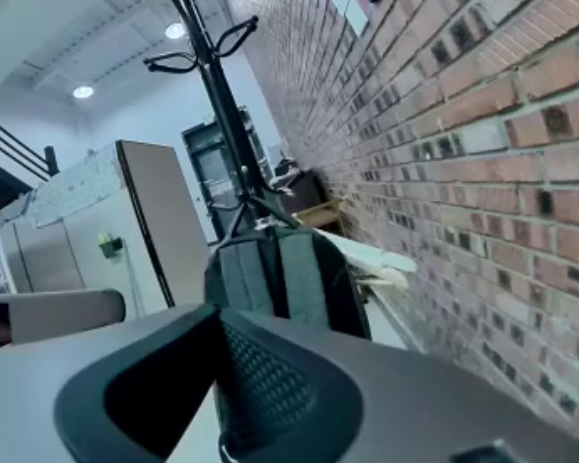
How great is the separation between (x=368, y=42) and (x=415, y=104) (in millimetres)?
229

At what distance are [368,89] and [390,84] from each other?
15.0 cm

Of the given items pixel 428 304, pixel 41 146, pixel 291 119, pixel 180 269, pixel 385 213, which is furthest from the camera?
pixel 41 146

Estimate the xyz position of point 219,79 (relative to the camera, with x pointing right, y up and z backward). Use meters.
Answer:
(-0.133, 0.309, -0.442)

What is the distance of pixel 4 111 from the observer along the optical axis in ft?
7.416

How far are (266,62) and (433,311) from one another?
273.3cm

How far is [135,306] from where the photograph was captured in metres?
1.740

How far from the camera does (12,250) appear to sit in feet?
5.651

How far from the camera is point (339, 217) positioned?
5.981 feet

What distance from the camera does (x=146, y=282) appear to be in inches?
66.52

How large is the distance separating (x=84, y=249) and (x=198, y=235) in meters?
1.033

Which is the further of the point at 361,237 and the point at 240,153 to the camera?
the point at 361,237

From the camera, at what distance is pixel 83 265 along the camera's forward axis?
1705mm

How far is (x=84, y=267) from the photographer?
170.7 cm

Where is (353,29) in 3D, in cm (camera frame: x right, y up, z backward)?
(22.4, 58.5, -62.4)

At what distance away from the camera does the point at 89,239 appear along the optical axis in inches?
64.94

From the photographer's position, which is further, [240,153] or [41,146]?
[41,146]

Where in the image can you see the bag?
(276, 269)
